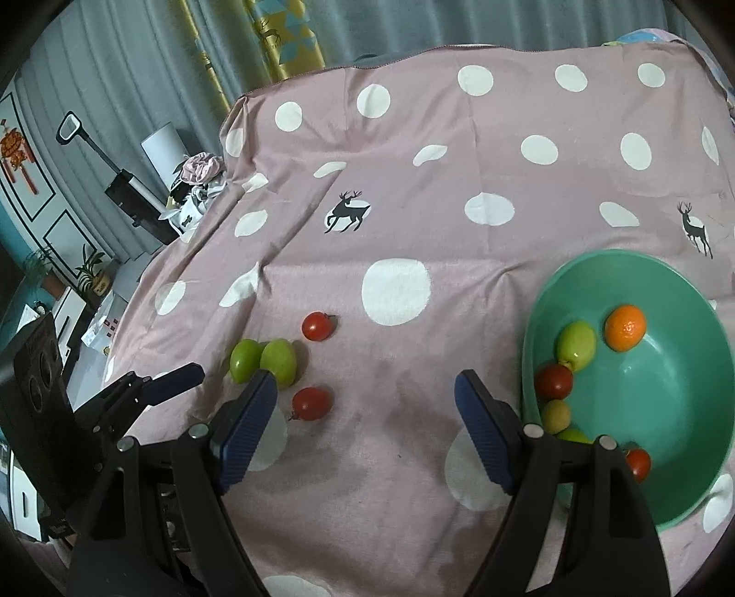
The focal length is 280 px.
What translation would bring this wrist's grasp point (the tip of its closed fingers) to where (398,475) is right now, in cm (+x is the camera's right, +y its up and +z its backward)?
(2.0, -9.1, -4.7)

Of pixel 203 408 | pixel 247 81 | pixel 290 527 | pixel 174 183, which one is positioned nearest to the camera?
pixel 290 527

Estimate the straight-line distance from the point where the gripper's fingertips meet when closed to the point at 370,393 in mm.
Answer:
108

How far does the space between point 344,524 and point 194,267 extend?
450mm

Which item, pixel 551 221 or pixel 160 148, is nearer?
pixel 551 221

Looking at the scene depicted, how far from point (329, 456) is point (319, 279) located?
17.8 centimetres

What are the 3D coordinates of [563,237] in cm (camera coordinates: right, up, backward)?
(23.3, 7.5, -27.4)

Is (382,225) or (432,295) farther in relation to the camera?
(382,225)

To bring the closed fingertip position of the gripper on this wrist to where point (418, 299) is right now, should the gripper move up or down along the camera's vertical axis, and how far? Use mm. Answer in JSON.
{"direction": "up", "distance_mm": 37}

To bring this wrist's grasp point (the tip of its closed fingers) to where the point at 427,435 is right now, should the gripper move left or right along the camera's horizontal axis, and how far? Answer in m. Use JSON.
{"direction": "right", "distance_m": 0.042}

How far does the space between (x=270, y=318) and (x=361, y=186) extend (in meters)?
0.266

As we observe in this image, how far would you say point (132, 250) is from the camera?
151.9 cm

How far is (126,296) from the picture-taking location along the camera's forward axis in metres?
1.319

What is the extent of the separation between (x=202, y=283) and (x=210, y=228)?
0.149m

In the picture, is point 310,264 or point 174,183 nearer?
point 310,264

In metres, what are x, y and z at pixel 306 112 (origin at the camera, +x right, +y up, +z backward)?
(-0.133, 0.394, -0.488)

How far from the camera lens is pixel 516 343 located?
0.188 metres

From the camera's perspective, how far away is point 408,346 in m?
0.248

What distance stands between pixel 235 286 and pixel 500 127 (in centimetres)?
50.1

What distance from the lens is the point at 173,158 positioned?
851mm

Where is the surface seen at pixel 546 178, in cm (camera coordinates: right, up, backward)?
(27.2, 18.5, -34.1)

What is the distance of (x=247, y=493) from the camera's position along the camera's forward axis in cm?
18.7

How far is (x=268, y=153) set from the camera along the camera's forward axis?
1.827 ft

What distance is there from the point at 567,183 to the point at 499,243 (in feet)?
0.639

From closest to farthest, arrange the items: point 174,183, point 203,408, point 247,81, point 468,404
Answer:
point 468,404 → point 203,408 → point 174,183 → point 247,81

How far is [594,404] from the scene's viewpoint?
162 mm

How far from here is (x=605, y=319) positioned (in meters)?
0.187
